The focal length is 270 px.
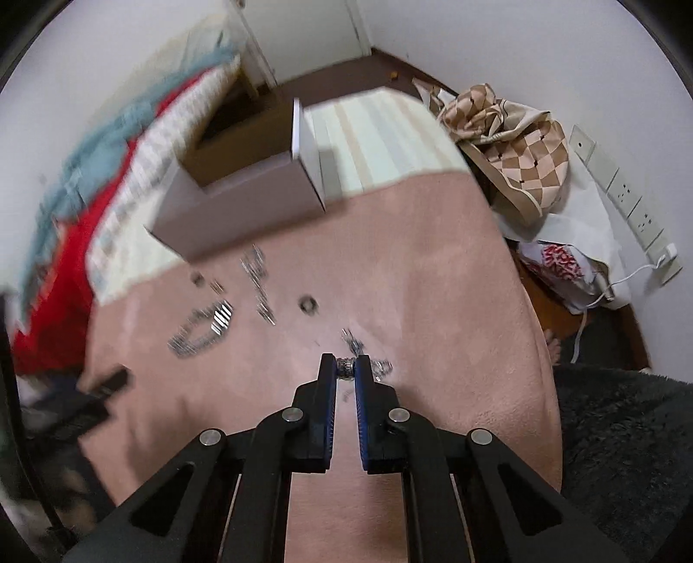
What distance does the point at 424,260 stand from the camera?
0.633ft

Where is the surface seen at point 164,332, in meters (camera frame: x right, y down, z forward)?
(-0.191, 0.041, 0.236)

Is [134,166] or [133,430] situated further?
[134,166]

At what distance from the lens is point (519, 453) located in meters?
0.119

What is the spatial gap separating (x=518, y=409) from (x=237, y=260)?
265 millimetres

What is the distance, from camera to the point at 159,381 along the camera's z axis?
0.698ft

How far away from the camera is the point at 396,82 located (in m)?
1.181

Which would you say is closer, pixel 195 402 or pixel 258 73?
pixel 195 402

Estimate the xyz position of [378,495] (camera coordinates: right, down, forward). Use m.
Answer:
(0.022, 0.127, 0.133)

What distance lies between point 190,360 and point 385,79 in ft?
5.765

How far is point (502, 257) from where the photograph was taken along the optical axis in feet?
0.583

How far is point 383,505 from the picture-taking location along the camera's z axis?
12.9 cm

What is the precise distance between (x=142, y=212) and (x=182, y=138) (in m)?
0.394

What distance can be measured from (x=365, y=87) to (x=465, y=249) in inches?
61.88

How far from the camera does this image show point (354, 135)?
11.14 inches

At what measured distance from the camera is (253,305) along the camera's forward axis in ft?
0.712

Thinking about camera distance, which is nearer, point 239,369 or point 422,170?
point 239,369
